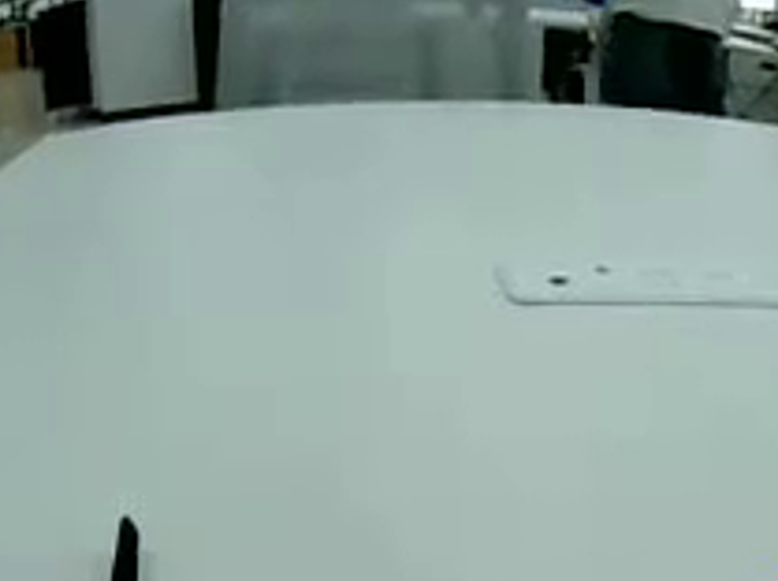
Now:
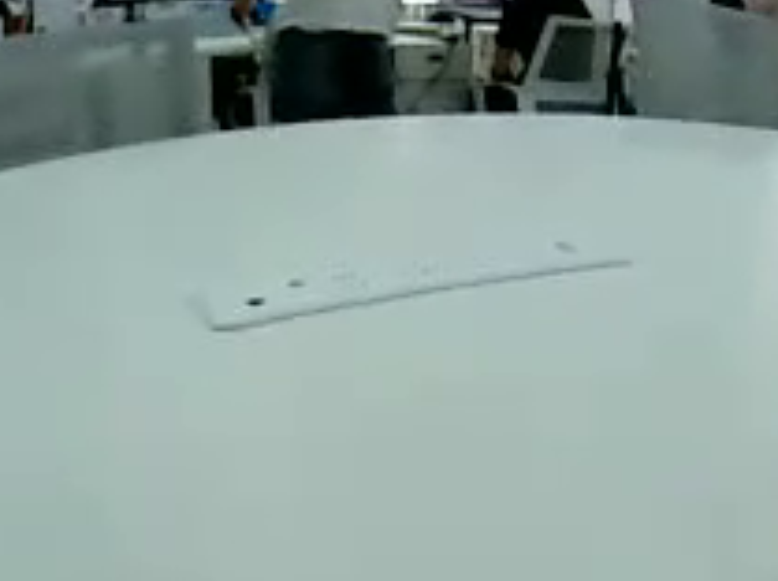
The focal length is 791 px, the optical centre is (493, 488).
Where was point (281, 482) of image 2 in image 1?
[546, 475]
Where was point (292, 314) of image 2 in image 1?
[592, 301]
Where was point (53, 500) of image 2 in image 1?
[307, 442]
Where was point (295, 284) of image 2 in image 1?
[602, 271]
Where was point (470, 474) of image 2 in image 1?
[743, 511]
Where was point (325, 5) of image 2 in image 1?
out of view
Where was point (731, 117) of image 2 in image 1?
out of view
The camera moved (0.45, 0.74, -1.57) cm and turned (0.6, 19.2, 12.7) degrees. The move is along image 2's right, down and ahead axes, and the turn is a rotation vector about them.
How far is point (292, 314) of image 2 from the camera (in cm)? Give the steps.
Same point in image 1: (592, 301)
Lens distortion: too large to triangulate
Depth: about 42.0 cm
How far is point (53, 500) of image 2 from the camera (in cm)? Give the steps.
Same point in image 1: (307, 442)
Lens distortion: too large to triangulate
Depth: about 27.1 cm
